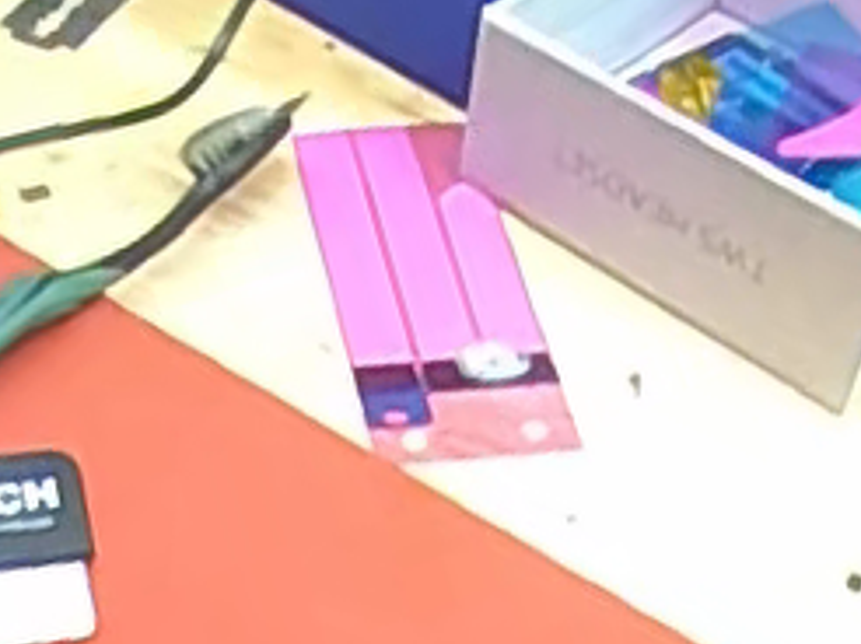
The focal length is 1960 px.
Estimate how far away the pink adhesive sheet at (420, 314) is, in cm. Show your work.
Opposite edges: (385, 124), (481, 458)
Real size ≈ 7.5 cm
Size in the image = √((481 − 385)² + (458 − 124)²) = 348 px
Depth = focal length × real size / size in the image = 1960 × 7.5 / 348 = 42.2 cm
